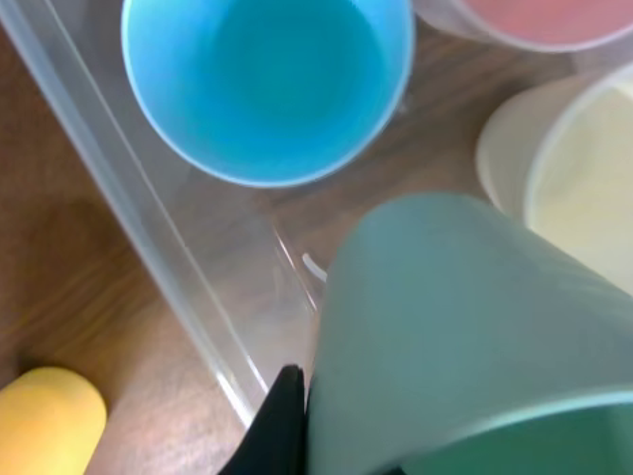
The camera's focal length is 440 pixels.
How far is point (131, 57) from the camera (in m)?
0.116
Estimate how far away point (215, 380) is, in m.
0.253
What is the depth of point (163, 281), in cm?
23.5
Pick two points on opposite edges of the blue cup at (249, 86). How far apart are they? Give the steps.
True span ≈ 7.3 cm
Endpoints: (133, 86), (404, 86)
Span in pixels = 404 - 133 = 271 px
